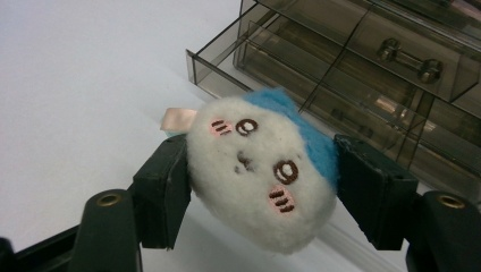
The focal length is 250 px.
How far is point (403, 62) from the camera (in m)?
0.143
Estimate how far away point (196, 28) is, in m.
0.261
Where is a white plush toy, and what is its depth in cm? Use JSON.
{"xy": [262, 158], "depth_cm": 6.9}
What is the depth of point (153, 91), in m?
0.212
